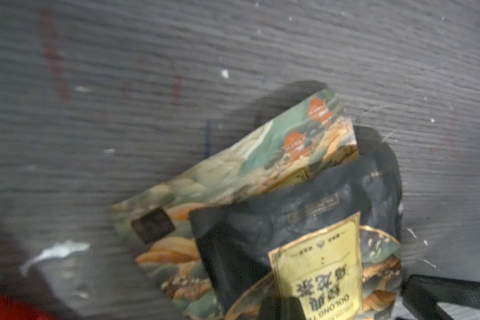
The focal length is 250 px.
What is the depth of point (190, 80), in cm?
6.9
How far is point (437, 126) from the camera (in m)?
0.109
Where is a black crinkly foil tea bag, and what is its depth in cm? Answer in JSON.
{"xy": [308, 241], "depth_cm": 8.6}
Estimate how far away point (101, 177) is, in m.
0.067
